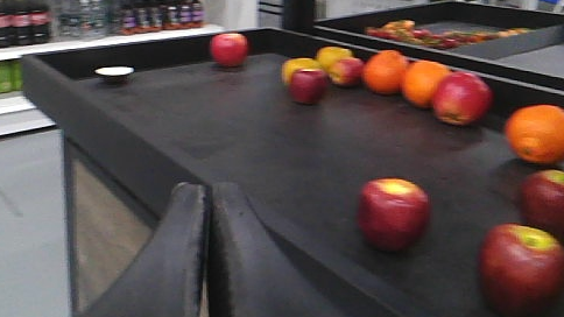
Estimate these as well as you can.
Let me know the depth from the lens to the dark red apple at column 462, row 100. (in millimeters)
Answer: 1020 millimeters
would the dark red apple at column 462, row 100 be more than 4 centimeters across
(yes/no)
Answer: Yes
